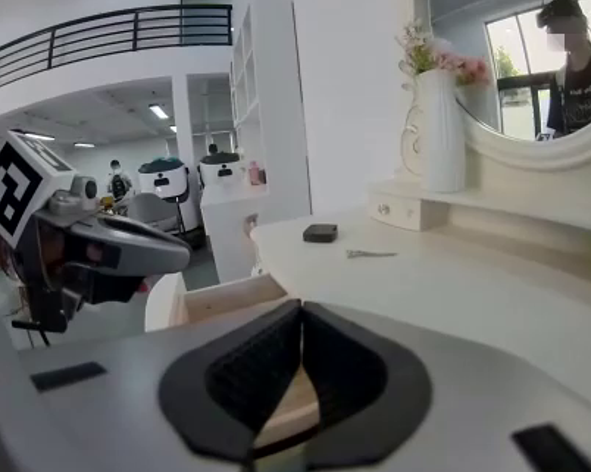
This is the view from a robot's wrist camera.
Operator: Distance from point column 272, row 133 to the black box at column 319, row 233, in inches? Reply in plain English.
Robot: Straight-line distance, the black box at column 319, row 233 to point column 272, row 133: 33.3 inches.
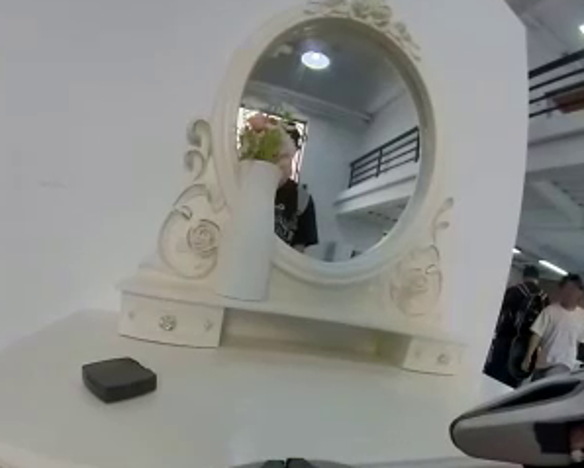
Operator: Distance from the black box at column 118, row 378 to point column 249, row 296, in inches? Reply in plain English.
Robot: Straight-line distance, point column 249, row 296 to the black box at column 118, row 378: 10.8 inches.
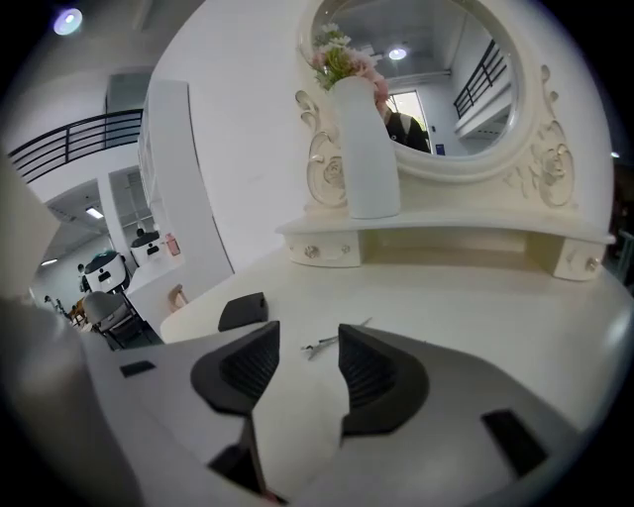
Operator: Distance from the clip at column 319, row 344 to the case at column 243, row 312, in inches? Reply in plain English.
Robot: Straight-line distance, the case at column 243, row 312 to the clip at column 319, row 344: 4.4 inches.
